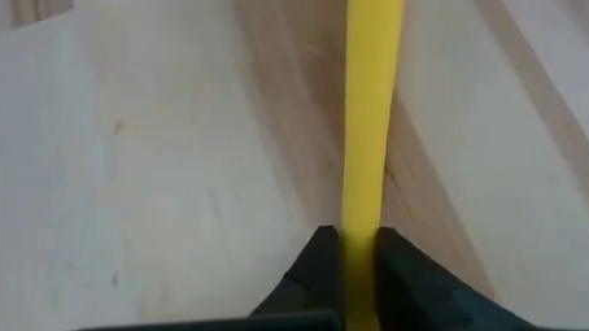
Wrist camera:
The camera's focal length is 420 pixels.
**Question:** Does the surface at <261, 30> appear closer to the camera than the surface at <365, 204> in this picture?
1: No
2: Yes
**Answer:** 1: No

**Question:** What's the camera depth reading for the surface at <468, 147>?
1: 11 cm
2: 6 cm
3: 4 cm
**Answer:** 1: 11 cm

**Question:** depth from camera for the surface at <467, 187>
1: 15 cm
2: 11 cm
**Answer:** 2: 11 cm

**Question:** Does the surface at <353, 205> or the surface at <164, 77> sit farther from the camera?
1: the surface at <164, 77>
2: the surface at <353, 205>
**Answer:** 1: the surface at <164, 77>

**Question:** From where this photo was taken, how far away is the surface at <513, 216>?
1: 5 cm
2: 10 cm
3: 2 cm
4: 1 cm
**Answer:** 2: 10 cm

